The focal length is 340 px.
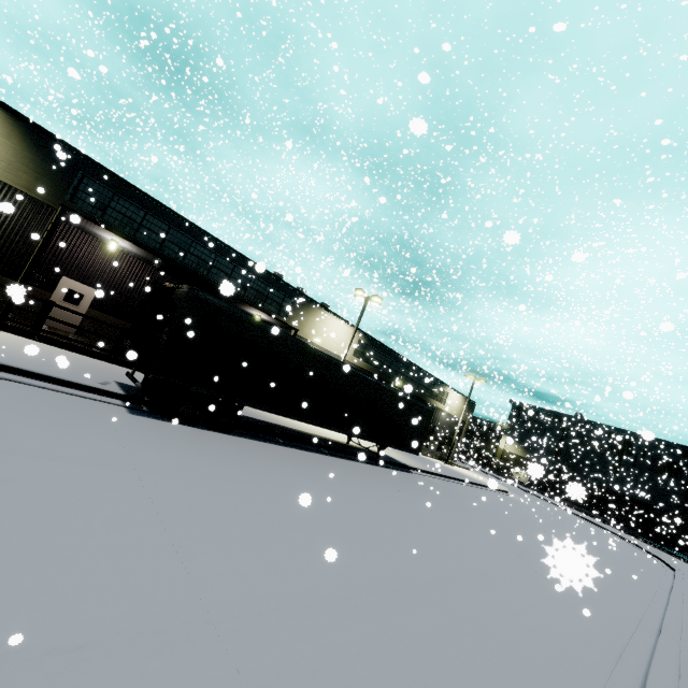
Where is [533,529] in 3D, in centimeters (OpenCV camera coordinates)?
(955, 933, 1731)

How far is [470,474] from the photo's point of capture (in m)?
34.1

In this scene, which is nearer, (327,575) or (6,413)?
(327,575)

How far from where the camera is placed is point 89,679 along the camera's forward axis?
2463 millimetres

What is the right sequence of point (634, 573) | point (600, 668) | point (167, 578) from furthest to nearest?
point (634, 573) > point (600, 668) > point (167, 578)

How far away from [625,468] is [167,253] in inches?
2967

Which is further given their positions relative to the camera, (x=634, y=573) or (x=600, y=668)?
(x=634, y=573)

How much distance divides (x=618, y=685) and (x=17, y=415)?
1098 centimetres

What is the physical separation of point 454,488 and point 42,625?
21.0m

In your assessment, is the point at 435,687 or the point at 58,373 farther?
the point at 58,373

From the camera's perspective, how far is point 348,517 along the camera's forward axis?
26.5 feet

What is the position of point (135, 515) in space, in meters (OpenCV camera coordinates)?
(-2.85, 2.35, 4.71)

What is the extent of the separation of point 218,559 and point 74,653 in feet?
6.38

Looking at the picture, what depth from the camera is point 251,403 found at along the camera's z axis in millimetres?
11820

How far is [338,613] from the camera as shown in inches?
171

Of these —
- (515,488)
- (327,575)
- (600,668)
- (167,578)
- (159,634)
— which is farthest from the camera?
(515,488)

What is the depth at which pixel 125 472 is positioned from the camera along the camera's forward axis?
586cm

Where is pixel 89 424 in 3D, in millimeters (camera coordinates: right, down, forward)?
(-5479, 1726, 7414)

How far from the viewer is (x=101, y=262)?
17.7m

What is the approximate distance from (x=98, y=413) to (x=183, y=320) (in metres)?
3.11

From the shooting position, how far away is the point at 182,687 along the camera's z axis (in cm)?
267

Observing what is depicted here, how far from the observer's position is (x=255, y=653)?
326 centimetres

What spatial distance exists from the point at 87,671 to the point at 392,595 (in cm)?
416
